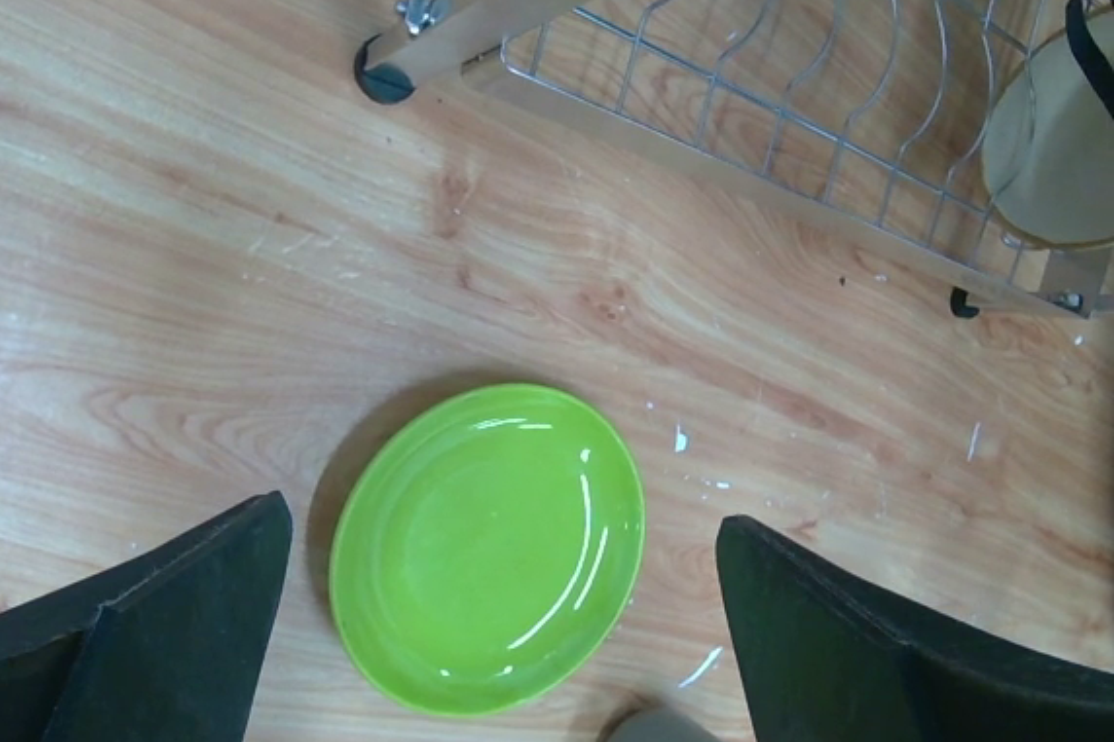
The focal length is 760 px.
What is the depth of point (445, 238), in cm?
30.6
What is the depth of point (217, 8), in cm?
25.3
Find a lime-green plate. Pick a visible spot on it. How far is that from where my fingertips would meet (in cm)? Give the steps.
Where the fingertips would meet: pixel (498, 520), depth ≈ 14.9 cm
Lime-green plate: pixel (487, 554), depth ≈ 33.9 cm
Forward = object depth − fingertip depth = 33.9 − 14.9 = 19.0 cm
Right of the fingertips ≈ -0.6 cm
Down from the fingertips ≈ 3.9 cm
Straight-line distance = √(forward² + right² + down²) = √(19.0² + (-0.6)² + 3.9²) = 19.4 cm
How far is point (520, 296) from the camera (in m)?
0.328
